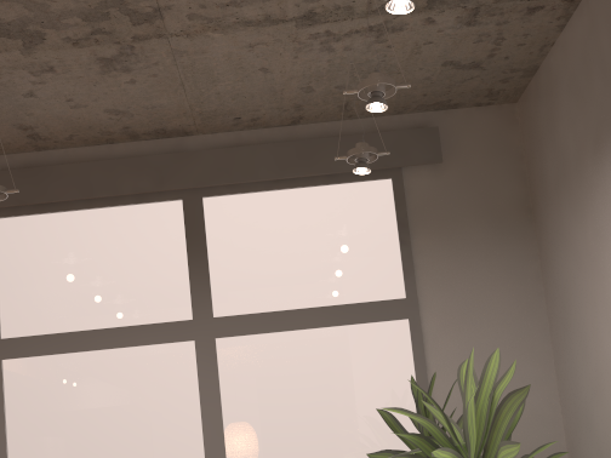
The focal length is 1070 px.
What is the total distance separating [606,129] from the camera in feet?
13.0

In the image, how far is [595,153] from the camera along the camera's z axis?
412cm

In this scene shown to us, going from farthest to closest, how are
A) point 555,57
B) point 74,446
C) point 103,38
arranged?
point 74,446
point 555,57
point 103,38

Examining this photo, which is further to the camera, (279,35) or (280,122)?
(280,122)

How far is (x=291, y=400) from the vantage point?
4990 mm

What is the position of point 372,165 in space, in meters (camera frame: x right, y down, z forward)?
(0.32, -0.30, 5.18)

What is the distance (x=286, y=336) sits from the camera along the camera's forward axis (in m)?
5.05

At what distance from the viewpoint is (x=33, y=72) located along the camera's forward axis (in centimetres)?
421

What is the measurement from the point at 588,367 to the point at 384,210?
125cm

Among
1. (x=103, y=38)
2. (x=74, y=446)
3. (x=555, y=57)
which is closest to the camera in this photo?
(x=103, y=38)

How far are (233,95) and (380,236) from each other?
1012 mm

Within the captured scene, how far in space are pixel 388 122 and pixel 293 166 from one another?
520mm

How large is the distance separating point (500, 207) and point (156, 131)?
5.54 feet

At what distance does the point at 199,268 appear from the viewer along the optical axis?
5108 millimetres

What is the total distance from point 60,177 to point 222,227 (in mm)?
823

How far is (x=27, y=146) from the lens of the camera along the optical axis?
513 centimetres

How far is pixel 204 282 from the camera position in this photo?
5091mm

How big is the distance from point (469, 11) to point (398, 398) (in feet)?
6.07

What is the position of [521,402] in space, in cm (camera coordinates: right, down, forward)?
(68, 55, 339)

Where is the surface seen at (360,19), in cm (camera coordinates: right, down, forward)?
(21, -78, 407)

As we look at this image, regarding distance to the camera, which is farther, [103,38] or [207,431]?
[207,431]

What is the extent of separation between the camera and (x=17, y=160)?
5224 mm

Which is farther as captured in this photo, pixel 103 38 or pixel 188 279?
pixel 188 279
